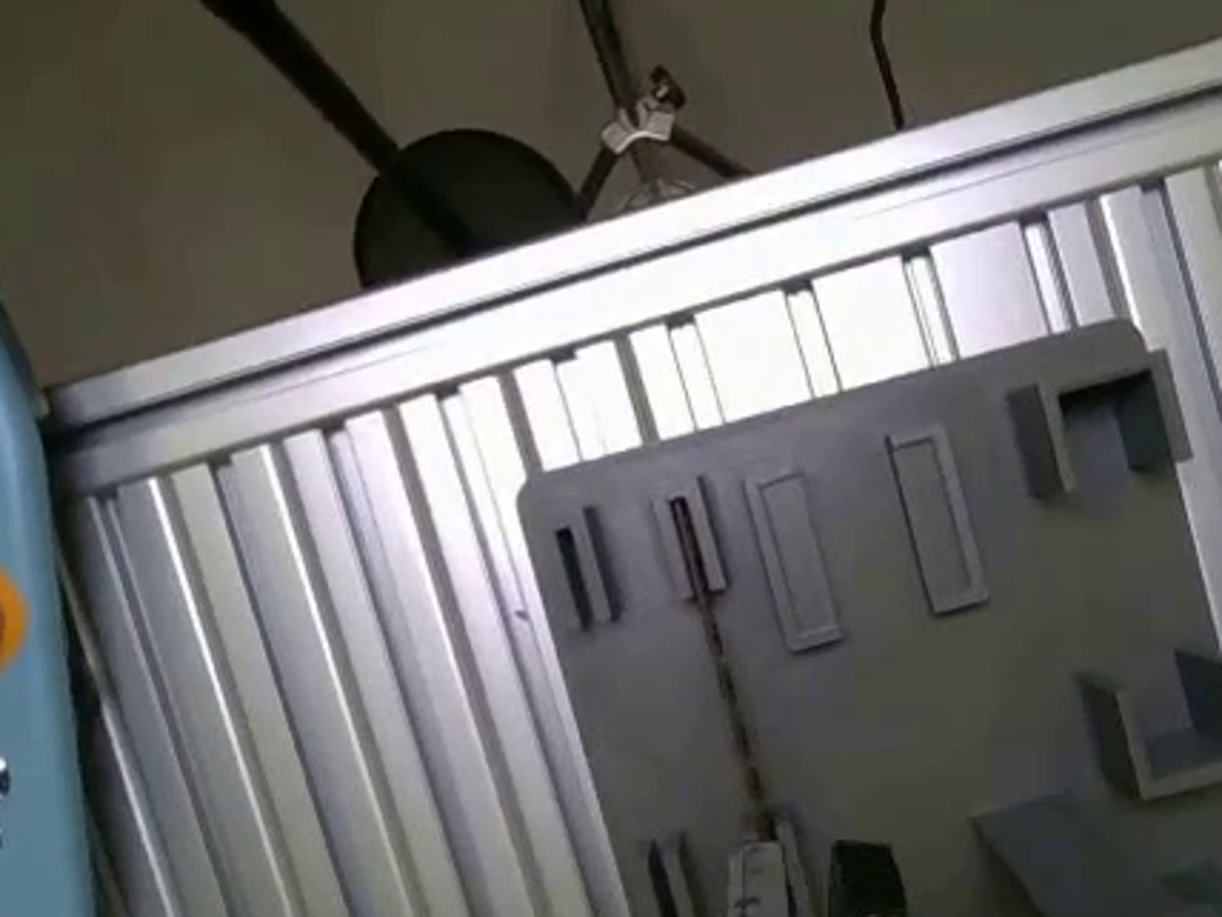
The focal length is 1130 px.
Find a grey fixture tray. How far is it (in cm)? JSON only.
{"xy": [986, 681], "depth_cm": 36.1}
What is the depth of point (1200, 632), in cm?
36.1
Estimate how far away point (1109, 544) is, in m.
0.358
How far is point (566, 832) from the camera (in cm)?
37.6
